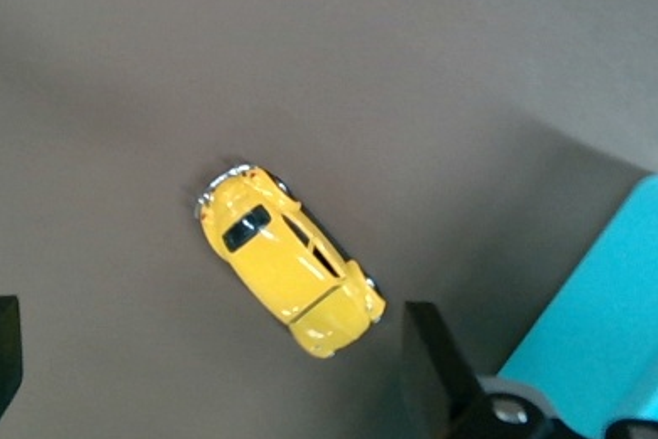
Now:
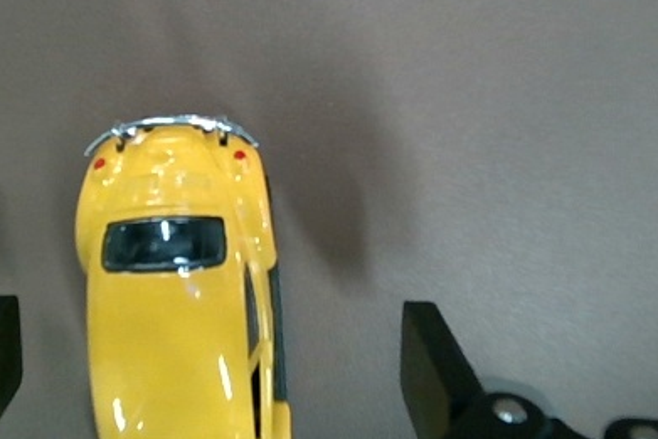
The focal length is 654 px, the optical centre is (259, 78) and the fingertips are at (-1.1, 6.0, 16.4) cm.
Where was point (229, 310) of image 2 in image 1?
[286, 236]
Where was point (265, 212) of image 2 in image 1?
[279, 191]
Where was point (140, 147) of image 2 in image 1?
[215, 199]
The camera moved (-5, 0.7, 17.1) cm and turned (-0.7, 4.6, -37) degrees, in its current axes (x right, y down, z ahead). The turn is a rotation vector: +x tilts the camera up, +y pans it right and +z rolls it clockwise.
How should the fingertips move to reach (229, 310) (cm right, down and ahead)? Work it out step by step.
Same point in image 1: (286, 236)
Lens distortion: small
Corrected for the turn = (286, 236) rotated by (0.7, -4.6, 37) degrees = (139, 197)
Parallax in y = 197 - 310 = -113 px
Pixels from centre = 197 - 78 = 119 px
Depth = (focal length * move down - pixels from centre * move ahead) / parallax = (654 * 0.7 - 119 * 17.1) / (-113) = (457.8 - 2034.9) / (-113) = -1577.1 / (-113) = 14.0 cm
Right of the camera = (x - centre x) * depth / focal length = (229 - 259) * 14.0 / 654 = -0.6 cm
Down from the camera = (y - centre y) * depth / focal length = (310 - 78) * 14.0 / 654 = 5.0 cm
Offset = (right, down, depth) - fingertips = (-0.6, 5.0, 14.0) - (-1.1, 6.0, 16.4) = (0.5, -1.0, -2.4) cm
Between the fingers? maybe
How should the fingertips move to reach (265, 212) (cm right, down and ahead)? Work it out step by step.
Same point in image 1: (279, 191)
Lens distortion: small
Corrected for the turn = (279, 191) rotated by (0.7, -4.6, 37) degrees = (160, 157)
Parallax in x = 160 - 265 = -105 px
Pixels from centre = 160 - 259 = -99 px
Depth = (focal length * move right - pixels from centre * move ahead) / parallax = (654 * (-5) - (-99) * 17.1) / (-105) = (-3270 - (-1692.9)) / (-105) = -1577.1 / (-105) = 15.0 cm
Right of the camera = (x - centre x) * depth / focal length = (265 - 259) * 15.0 / 654 = 0.1 cm
Down from the camera = (y - centre y) * depth / focal length = (212 - 78) * 15.0 / 654 = 3.1 cm
Offset = (right, down, depth) - fingertips = (0.1, 3.1, 15.0) - (-1.1, 6.0, 16.4) = (1.2, -2.9, -1.4) cm
Between the fingers? no
